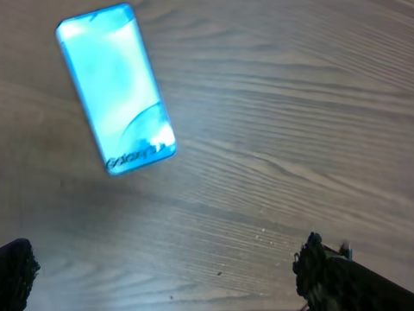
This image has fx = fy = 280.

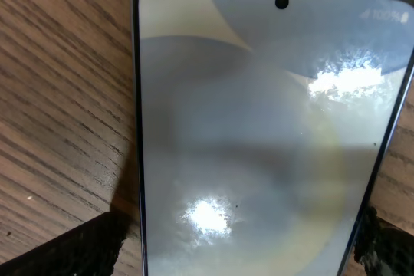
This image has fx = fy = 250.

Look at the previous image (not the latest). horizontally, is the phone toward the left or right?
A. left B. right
A.
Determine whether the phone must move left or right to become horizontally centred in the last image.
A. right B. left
B.
